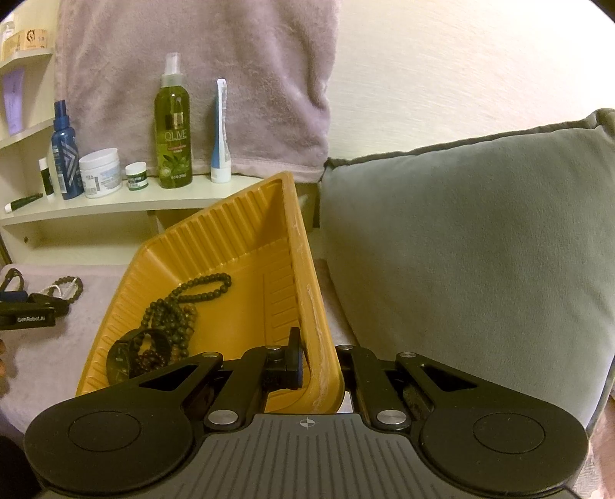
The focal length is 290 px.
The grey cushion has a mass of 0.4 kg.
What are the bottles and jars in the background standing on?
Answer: They are standing on a pale, off-white shelf.
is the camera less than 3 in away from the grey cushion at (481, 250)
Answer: no
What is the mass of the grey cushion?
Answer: The grey cushion has a mass of 0.4 kg.
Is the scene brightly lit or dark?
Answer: The scene is brightly lit.
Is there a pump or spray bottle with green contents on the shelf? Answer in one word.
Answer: Yes
